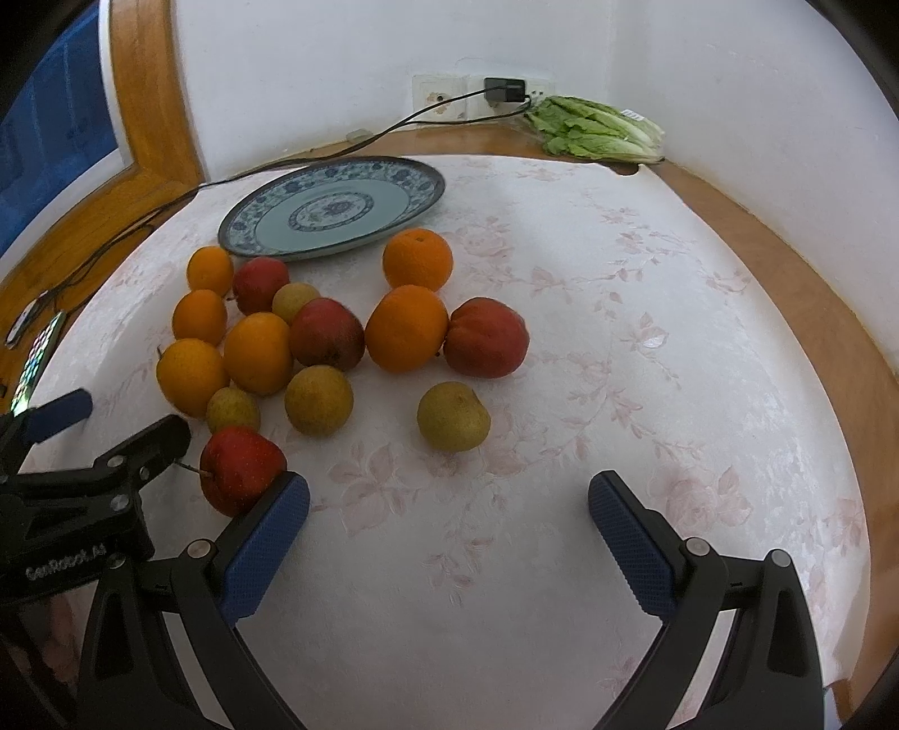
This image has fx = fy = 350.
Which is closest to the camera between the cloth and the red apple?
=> red apple
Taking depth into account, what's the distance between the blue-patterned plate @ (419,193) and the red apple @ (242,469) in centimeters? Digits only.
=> 22.7
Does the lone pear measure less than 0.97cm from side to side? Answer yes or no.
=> no
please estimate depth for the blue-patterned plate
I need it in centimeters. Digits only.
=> 23.7
